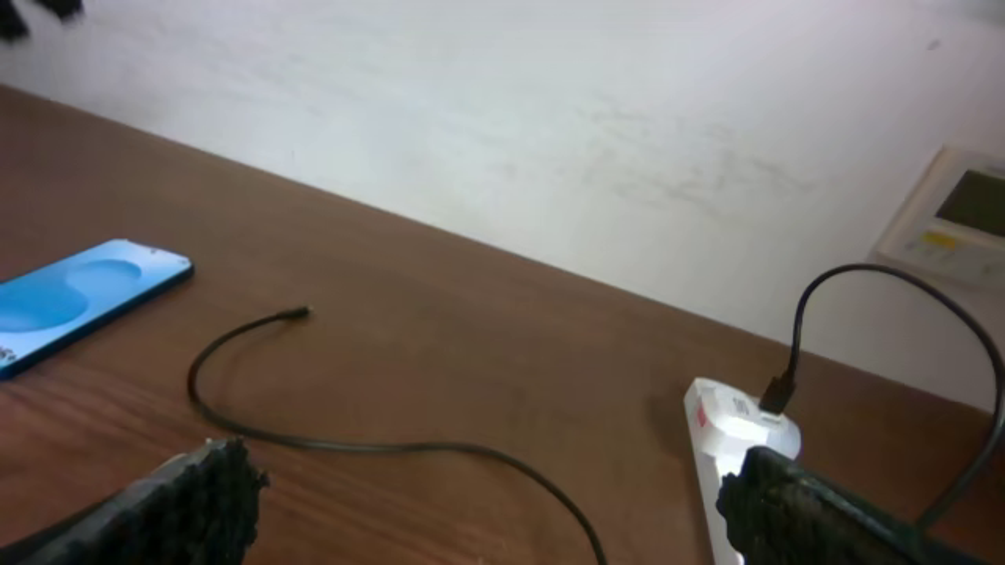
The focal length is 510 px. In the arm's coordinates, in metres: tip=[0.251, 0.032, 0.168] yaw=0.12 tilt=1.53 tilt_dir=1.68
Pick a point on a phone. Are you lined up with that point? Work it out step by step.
Phone: pixel (60, 300)
Going straight down, the gripper lands: below the image
Error right in the image: about -0.264 m
Error up in the image: about 0.229 m
Image right, in the arm's axes = (cos(yaw), sin(yaw)) = (cos(0.12), sin(0.12)) = (0.993, 0.120)
Image up, in the arm's axes = (-sin(yaw), cos(yaw)) = (-0.120, 0.993)
Move = error right * image right + error up * image up = -0.264 * (0.993, 0.120) + 0.229 * (-0.120, 0.993) = (-0.290, 0.196) m
New position = tip + move = (0.251, 0.032) + (-0.290, 0.196) = (-0.039, 0.228) m
Length of the move = sqrt((-0.290)^2 + 0.196^2) = 0.350 m
Lined up (within 0.02 m)? 0.350 >= 0.02, so no
